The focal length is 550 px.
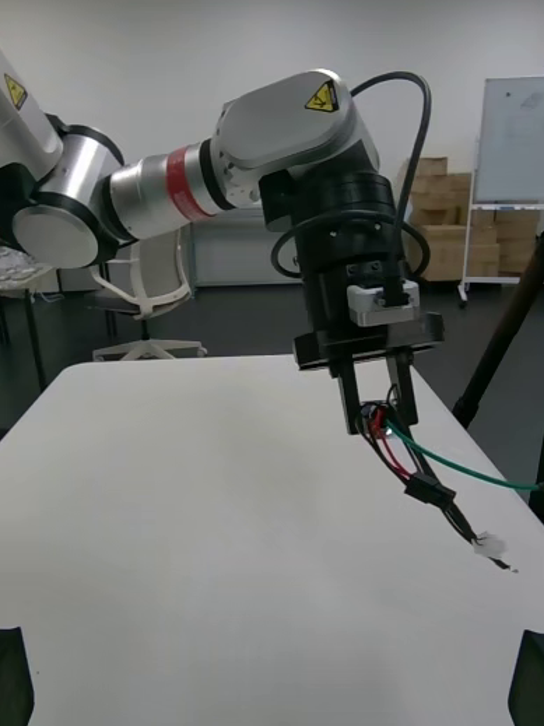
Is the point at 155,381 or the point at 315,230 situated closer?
the point at 315,230

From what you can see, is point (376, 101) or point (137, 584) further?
point (376, 101)

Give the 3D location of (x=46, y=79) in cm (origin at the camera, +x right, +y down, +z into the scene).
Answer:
(-210.0, -265.1, 518.2)

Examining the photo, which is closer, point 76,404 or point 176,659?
point 176,659

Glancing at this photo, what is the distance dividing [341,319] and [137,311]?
2.756 meters

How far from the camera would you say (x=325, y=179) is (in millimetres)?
437

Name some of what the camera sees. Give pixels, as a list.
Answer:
- wires [424, 479]

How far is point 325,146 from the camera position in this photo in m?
0.426

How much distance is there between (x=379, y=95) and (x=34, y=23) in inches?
127.61

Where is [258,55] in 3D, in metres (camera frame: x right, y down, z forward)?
(-0.129, -2.853, 5.147)

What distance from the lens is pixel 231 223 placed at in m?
5.450

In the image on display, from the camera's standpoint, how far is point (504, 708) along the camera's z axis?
39.5 cm

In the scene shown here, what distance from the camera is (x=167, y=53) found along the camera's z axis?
513.5cm

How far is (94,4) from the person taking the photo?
5.034 metres

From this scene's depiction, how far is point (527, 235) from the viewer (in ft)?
16.524

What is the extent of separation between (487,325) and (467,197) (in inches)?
58.18

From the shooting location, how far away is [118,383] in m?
1.083

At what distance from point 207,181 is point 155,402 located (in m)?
0.563
